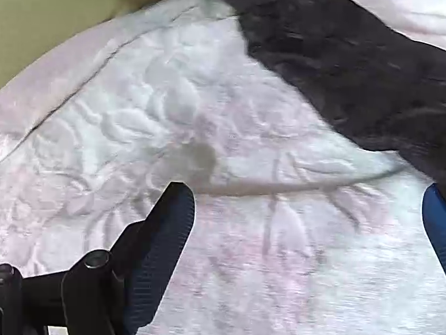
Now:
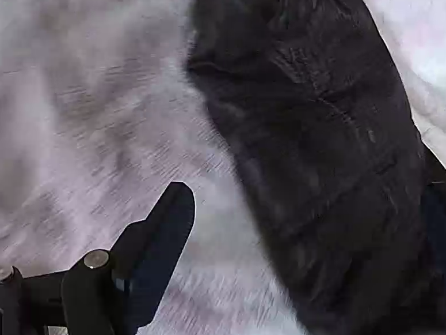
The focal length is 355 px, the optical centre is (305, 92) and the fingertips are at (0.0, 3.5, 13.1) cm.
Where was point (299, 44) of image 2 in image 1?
[299, 23]
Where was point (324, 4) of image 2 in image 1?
out of view
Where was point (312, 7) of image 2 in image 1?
[296, 4]
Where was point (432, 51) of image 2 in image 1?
out of view
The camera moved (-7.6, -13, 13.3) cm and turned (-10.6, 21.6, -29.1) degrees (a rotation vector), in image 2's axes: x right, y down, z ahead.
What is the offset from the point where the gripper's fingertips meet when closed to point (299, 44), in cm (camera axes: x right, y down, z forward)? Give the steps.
Same point in image 1: (299, 23)
Lens distortion: small
Without the rotation = (299, 23) rotated by (10.6, -21.6, 29.1) degrees = (217, -82)
Disparity in y = -82 - 44 = -126 px
Pixels from centre = -82 - 92 = -174 px
Depth = (focal length × move down - pixels from centre × move ahead) / disparity = (355 × (-13) - (-174) × 13.3) / (-126) = (-4615 - (-2314.2)) / (-126) = -2300.8 / (-126) = 18.3 cm
Right of the camera = (x - centre x) × depth / focal length = (299 - 305) × 18.3 / 355 = -0.3 cm
Down from the camera = (y - centre y) × depth / focal length = (44 - 92) × 18.3 / 355 = -2.5 cm
From the fingertips = (right, down, depth) - fingertips = (-0.3, -2.5, 18.3) - (0.0, 3.5, 13.1) = (-0.3, -6.0, 5.2) cm
If I closed now, would that point be between the fingertips? no
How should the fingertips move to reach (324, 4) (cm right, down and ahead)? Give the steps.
Same point in image 1: out of view, so can't triangulate
Depth ≈ 19.3 cm
Right of the camera = (x - centre x) × depth / focal length = (324 - 305) × 19.3 / 355 = 1.0 cm
Down from the camera = (y - centre y) × depth / focal length = (4 - 92) × 19.3 / 355 = -4.8 cm
From the fingertips = (right, down, depth) - fingertips = (1.0, -4.8, 19.3) - (0.0, 3.5, 13.1) = (1.0, -8.3, 6.2) cm
If I closed now, would that point be between the fingertips? no
